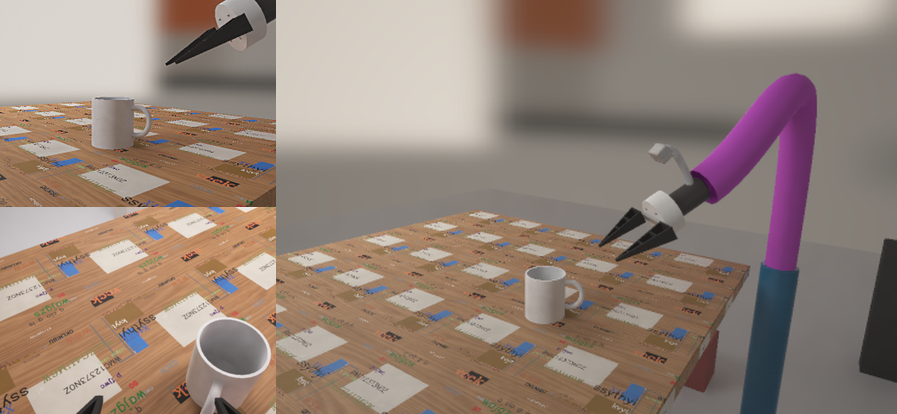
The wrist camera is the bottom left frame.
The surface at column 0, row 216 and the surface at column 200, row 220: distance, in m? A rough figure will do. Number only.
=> 2.30
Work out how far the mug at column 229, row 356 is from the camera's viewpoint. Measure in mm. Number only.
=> 333
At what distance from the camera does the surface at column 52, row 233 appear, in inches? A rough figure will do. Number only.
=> 87
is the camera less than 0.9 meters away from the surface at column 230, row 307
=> yes
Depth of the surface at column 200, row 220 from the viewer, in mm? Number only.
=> 600
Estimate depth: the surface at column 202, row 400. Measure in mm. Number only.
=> 297
